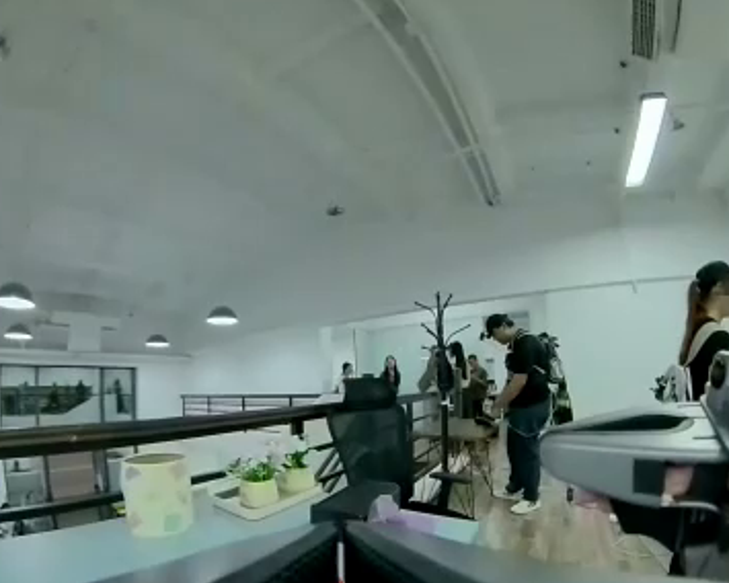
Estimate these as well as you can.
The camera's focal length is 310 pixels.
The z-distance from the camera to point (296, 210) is 422 centimeters.
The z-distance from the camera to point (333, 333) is 527 centimeters.
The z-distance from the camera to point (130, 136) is 248 centimeters.
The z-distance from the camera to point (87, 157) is 244 centimeters.
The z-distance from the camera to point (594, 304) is 335 centimeters.
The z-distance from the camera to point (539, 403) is 241 centimeters.
